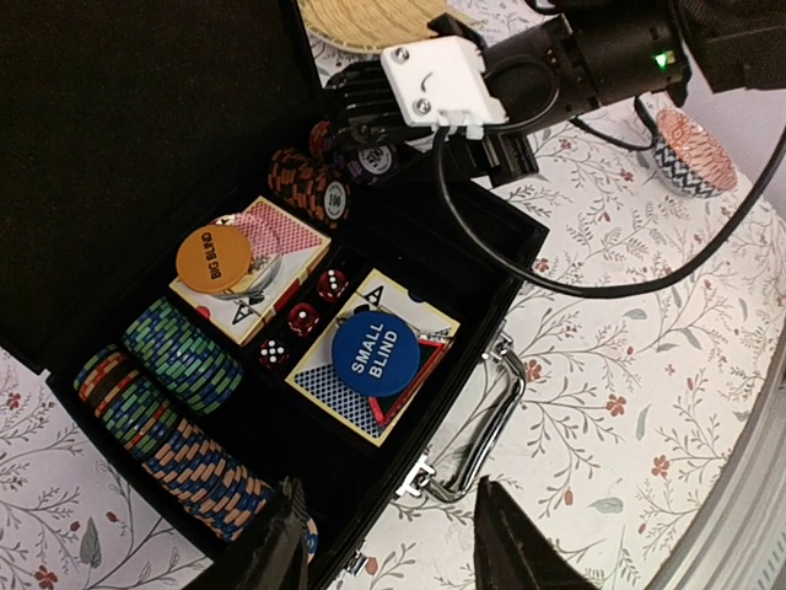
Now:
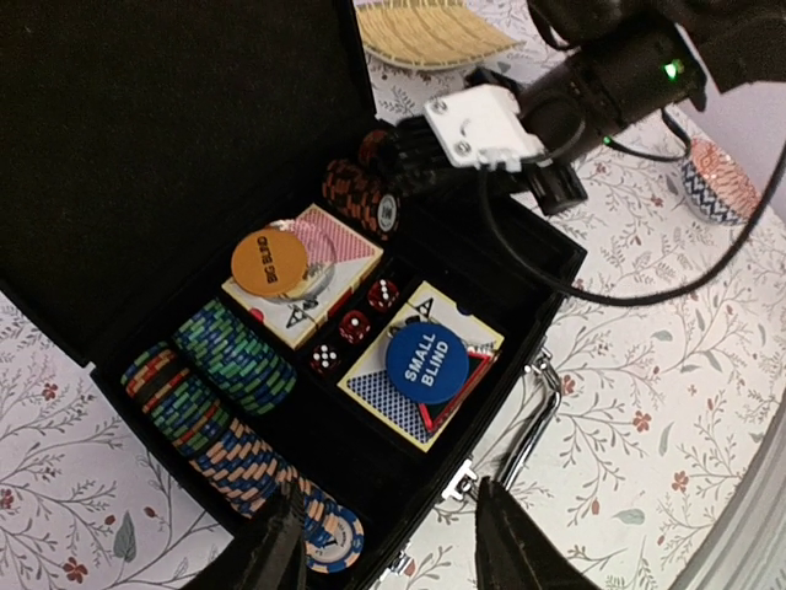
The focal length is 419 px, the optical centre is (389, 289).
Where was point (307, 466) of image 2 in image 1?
[257, 465]
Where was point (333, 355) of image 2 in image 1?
[280, 350]
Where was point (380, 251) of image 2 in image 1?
[327, 240]
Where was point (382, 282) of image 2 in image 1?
[330, 272]
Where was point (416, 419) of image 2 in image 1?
[368, 413]
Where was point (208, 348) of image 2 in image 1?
[154, 349]
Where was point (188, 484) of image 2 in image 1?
[141, 488]
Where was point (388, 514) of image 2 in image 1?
[343, 512]
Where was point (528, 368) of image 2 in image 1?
[486, 354]
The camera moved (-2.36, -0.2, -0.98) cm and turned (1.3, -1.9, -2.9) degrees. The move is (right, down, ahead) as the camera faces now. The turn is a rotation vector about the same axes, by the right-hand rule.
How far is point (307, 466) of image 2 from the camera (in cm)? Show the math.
Match in image 1: (257, 465)
Lens distortion: too large to triangulate
Depth ≈ 21.9 cm
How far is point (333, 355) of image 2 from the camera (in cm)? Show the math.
Match in image 1: (280, 350)
Lens distortion: small
With the camera's turn undone = (280, 350) rotated by (-1.3, 1.9, 2.9) degrees = (291, 354)
Parallax in x = 291 − 333 = -42 px
Pixels from centre = 291 − 389 = -98 px
Depth = (focal length × move right − pixels from centre × move ahead) / parallax = (419 × (-2.36) − (-98) × (-0.98)) / (-42) = (-988.84 − 96.04) / (-42) = -1084.88 / (-42) = 25.8 cm
